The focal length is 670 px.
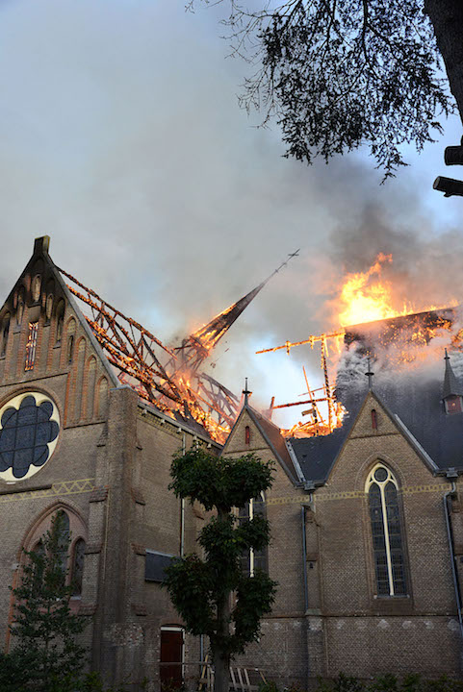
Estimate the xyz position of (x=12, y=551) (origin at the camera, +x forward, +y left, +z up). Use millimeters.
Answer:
(30281, 9993, -9357)

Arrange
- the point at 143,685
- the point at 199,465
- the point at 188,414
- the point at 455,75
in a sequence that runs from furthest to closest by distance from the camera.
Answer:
the point at 188,414
the point at 143,685
the point at 199,465
the point at 455,75

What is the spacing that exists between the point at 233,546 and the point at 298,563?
1345cm

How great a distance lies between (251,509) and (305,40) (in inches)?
1074

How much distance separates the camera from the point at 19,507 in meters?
31.1

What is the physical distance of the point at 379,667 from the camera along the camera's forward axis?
2819 cm

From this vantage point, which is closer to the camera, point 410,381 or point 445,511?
point 445,511

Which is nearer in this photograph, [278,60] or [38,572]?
[278,60]

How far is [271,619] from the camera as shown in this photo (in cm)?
3108

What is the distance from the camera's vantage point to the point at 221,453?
36844 mm

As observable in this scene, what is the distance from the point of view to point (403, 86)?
10.5 metres

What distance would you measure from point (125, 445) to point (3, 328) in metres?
11.3

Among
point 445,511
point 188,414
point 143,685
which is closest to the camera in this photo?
point 143,685

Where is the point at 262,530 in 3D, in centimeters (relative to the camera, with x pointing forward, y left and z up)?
(2056, -95, -570)

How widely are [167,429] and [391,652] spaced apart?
14.3 meters

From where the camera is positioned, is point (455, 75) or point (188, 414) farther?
point (188, 414)

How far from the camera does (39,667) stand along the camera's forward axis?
2353cm

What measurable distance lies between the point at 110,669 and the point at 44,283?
762 inches

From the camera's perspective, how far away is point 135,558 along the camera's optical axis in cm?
2795

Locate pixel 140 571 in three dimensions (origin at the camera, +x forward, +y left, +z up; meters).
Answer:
(28.06, 3.86, -9.52)

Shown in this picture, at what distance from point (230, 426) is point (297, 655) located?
1905 cm

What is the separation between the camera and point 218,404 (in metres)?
48.5

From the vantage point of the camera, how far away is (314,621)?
29.6 meters
